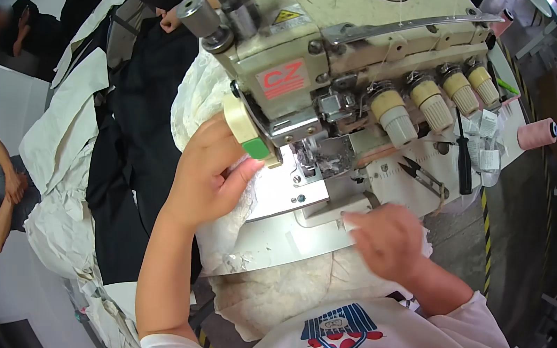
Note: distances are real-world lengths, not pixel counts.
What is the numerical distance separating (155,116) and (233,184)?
24.8cm

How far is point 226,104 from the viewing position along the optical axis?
11.8cm

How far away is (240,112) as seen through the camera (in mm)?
117

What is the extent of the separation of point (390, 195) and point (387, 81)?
8.21 inches

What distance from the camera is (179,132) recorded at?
24.3 centimetres

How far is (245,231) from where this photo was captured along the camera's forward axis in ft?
1.063

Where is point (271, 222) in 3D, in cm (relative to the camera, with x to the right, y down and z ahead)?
(-1.0, 7.4, 31.7)

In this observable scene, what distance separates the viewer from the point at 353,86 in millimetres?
120

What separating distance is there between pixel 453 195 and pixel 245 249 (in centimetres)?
34.7

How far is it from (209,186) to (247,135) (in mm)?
79

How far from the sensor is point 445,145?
26.0 cm

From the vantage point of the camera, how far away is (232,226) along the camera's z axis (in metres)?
0.233

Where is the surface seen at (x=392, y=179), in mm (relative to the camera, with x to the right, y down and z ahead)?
(166, 10, 279)

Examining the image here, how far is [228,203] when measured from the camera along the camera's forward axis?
19.6 cm

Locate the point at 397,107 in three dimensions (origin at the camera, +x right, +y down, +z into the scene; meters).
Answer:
(0.073, -0.040, 0.112)

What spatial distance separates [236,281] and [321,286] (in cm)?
18.3

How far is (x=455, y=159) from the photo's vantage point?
0.253 meters
